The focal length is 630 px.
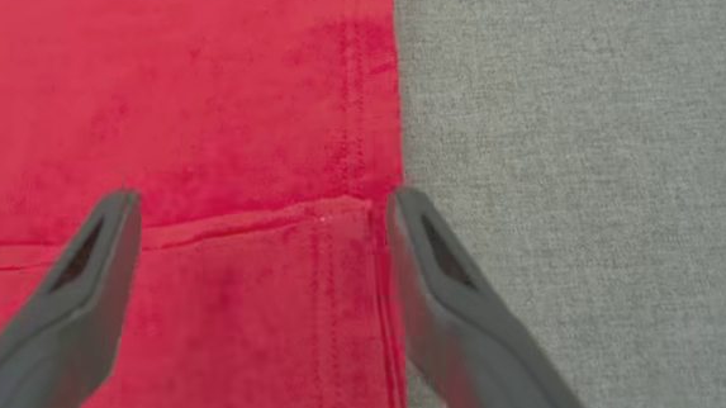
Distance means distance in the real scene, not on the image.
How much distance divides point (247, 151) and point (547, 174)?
0.298ft

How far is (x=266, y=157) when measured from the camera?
191 mm

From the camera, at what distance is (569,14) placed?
21.6 centimetres

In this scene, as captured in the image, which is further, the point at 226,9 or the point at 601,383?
the point at 226,9

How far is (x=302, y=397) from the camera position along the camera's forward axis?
0.531ft

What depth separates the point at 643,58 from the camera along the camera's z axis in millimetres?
210

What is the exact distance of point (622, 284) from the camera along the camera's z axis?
0.600ft

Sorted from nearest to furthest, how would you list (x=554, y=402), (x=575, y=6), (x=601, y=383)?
(x=554, y=402) → (x=601, y=383) → (x=575, y=6)

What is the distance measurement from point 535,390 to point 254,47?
16.1cm

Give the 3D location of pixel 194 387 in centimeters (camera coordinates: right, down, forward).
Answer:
(-4.5, 4.8, 16.6)

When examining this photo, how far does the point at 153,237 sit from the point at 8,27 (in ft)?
0.354

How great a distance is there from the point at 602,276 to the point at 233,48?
133 mm

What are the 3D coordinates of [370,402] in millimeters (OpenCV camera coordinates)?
(1, 48, 160)

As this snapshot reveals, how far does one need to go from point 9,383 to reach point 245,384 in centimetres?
10.1

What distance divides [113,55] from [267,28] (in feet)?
0.183

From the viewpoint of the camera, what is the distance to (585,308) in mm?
181

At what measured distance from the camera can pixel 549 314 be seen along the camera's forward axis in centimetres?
18.0

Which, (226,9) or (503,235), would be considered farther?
(226,9)

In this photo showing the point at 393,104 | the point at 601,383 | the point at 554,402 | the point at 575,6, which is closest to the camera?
the point at 554,402

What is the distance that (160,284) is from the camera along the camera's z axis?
17.4 centimetres

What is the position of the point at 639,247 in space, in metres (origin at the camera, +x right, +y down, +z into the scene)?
(0.076, 0.012, 0.186)

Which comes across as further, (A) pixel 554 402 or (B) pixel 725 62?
(B) pixel 725 62

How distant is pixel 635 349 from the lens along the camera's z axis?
6.99 inches
